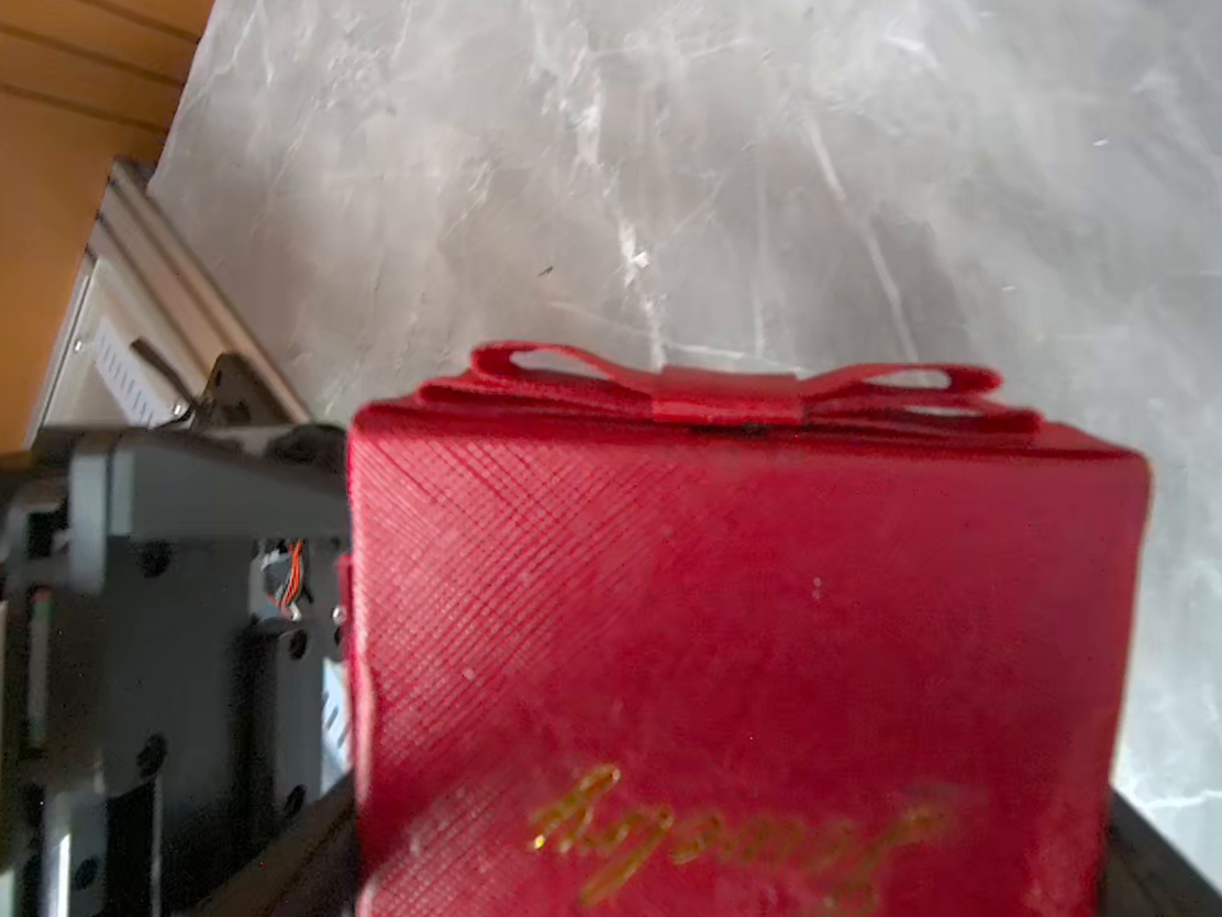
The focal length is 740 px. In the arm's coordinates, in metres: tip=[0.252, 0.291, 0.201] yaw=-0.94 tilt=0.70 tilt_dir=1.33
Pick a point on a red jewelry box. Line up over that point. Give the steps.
Red jewelry box: pixel (737, 632)
Spot straight below the gripper: (723, 793)
Error right in the image ~ 0.012 m
Error up in the image ~ 0.026 m
Image right, in the arm's axes = (cos(yaw), sin(yaw)) = (cos(-0.94), sin(-0.94)) = (0.590, -0.808)
Image up, in the arm's axes = (-sin(yaw), cos(yaw)) = (0.808, 0.590)
Move = error right * image right + error up * image up = 0.012 * (0.590, -0.808) + 0.026 * (0.808, 0.590) = (0.028, 0.006) m
New position = tip + move = (0.252, 0.291) + (0.028, 0.006) = (0.280, 0.297) m
Distance to move = sqrt(0.028**2 + 0.006**2) = 0.029 m
Already lined up (within 0.02 m)? 0.029 >= 0.02, so no
